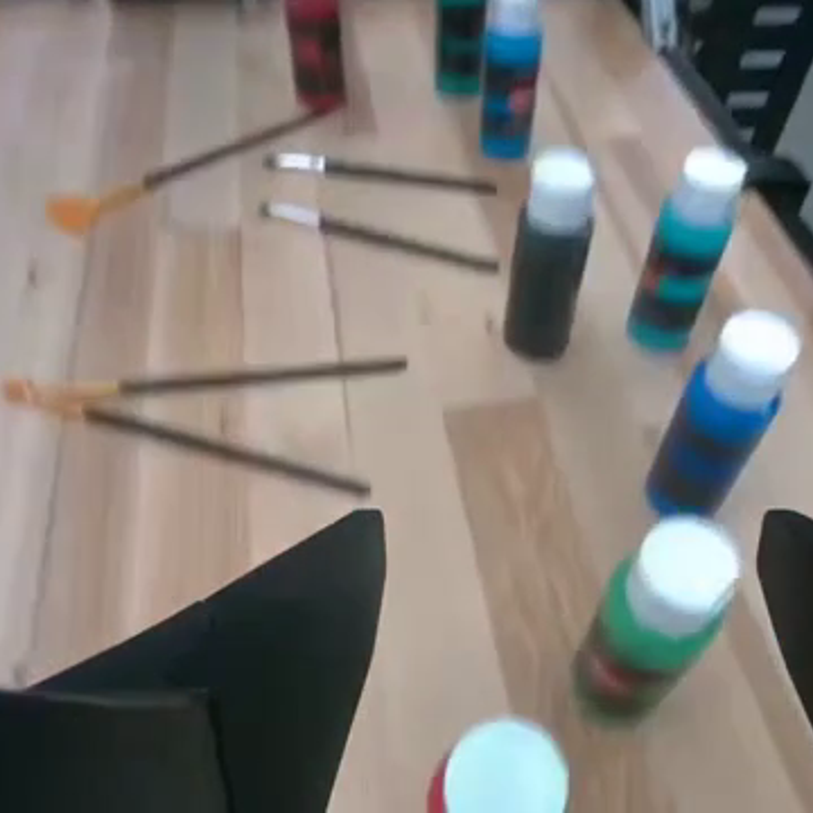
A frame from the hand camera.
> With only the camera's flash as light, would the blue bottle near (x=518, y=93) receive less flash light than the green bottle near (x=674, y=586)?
yes
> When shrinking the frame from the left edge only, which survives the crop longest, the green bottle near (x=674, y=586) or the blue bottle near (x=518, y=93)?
the green bottle
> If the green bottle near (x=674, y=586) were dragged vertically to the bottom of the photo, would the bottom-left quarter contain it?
no
